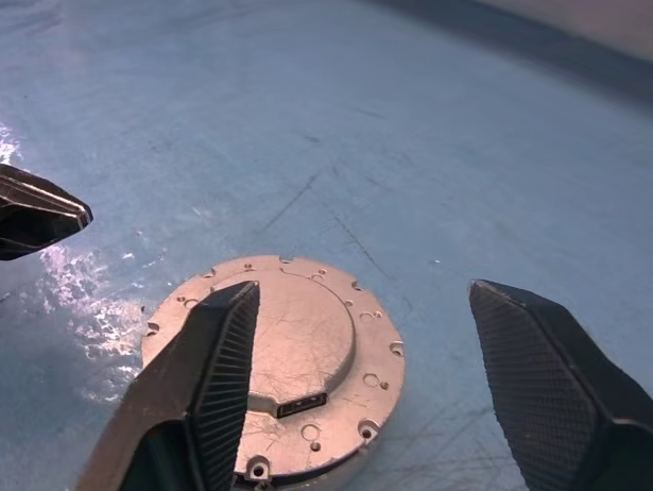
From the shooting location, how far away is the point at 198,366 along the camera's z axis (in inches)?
2.68

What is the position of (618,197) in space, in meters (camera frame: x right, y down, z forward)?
(0.210, -0.035, 0.304)

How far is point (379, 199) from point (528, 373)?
21.9 centimetres

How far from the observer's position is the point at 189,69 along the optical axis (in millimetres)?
410

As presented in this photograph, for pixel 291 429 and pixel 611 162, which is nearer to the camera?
pixel 291 429

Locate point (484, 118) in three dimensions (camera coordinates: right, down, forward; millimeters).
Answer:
(139, -112, 372)

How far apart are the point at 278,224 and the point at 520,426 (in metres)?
0.204

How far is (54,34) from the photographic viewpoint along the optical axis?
18.00 inches

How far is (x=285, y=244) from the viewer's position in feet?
0.840

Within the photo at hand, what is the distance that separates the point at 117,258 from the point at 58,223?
0.108 meters

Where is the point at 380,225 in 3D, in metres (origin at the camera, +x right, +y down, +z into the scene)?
(0.035, -0.013, 0.272)

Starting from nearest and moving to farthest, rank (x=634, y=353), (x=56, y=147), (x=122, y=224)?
(x=634, y=353), (x=122, y=224), (x=56, y=147)

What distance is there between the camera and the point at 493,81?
1.394 ft

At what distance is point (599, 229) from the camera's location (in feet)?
0.918

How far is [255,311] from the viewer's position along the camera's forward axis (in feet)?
0.326

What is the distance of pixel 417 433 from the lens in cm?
17.8

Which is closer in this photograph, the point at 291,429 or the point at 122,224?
the point at 291,429

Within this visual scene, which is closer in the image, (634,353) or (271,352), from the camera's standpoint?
(271,352)

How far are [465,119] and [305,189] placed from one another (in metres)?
0.172

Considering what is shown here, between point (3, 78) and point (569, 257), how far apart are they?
0.495 meters

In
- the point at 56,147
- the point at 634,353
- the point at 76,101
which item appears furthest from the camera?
the point at 76,101

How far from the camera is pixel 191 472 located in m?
0.061
